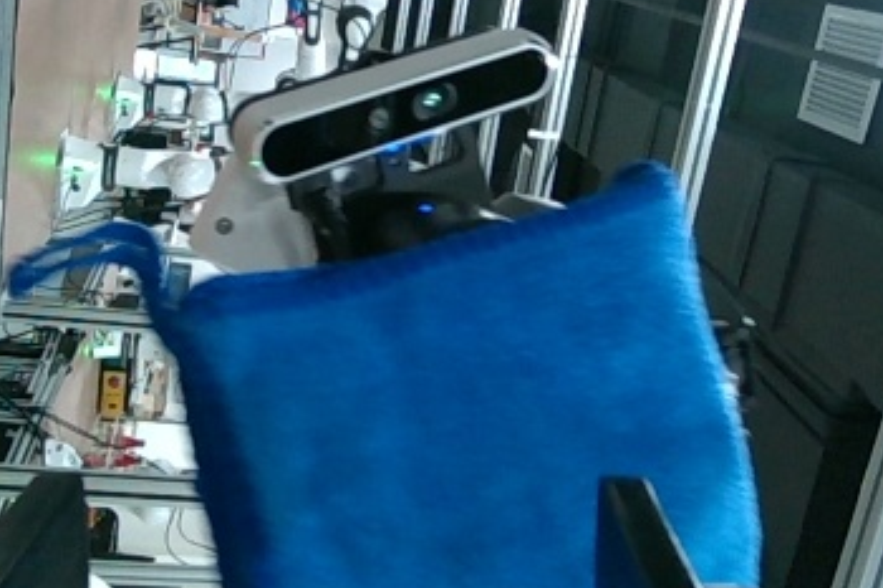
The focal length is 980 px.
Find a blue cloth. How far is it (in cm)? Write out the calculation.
Location: (460, 493)
Opposite edges: (219, 564), (743, 426)
Span in pixels = √((743 − 219)² + (564 − 426)²) = 542 px
Actual span ≈ 11.5 cm
Distance = focal length × actual span / span in pixels = 980 × 11.5 / 542 = 20.8 cm
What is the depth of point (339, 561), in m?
0.19
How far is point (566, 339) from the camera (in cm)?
20.9
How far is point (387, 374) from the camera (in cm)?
19.7
